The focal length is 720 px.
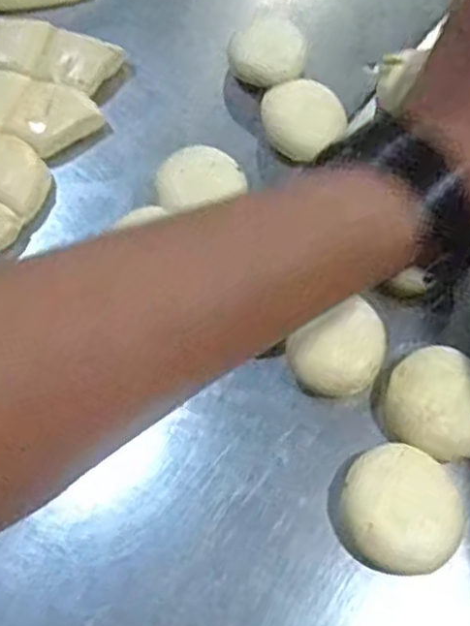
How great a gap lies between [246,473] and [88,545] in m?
0.10

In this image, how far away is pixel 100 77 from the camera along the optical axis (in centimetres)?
52.7

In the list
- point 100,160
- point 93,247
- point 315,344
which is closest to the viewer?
point 93,247

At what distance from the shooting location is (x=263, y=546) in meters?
0.39

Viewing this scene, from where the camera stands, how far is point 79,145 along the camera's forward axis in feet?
1.66

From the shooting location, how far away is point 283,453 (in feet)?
1.33

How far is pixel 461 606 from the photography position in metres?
0.36

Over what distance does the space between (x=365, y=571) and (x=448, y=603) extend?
0.04m

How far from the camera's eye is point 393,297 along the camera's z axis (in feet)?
1.46

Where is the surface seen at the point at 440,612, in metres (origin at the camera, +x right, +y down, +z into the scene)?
(0.102, 0.150, 0.365)

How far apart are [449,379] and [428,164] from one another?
189mm

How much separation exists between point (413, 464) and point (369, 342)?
0.240ft

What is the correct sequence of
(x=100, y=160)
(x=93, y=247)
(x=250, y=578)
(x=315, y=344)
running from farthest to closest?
(x=100, y=160) → (x=315, y=344) → (x=250, y=578) → (x=93, y=247)

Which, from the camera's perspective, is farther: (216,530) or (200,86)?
(200,86)

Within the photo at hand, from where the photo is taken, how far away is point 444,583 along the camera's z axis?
1.210 feet

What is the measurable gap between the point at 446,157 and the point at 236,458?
228 millimetres

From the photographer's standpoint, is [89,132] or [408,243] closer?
[408,243]

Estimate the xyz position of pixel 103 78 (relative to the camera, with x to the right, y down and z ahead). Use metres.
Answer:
(-0.097, -0.171, 0.528)

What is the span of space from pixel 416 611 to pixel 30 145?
1.245 feet

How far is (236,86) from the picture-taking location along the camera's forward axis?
0.53 meters

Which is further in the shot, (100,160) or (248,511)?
(100,160)

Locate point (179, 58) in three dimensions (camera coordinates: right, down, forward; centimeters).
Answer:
(-4.3, -19.4, 55.5)

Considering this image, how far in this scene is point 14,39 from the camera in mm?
551
